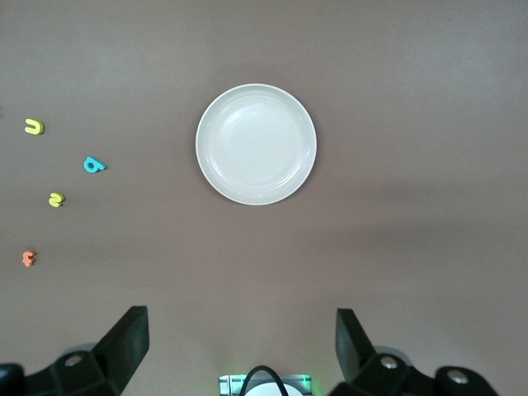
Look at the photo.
Operator: how much further forward from the fingertips to the beige plate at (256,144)
Robot: 39.6 cm
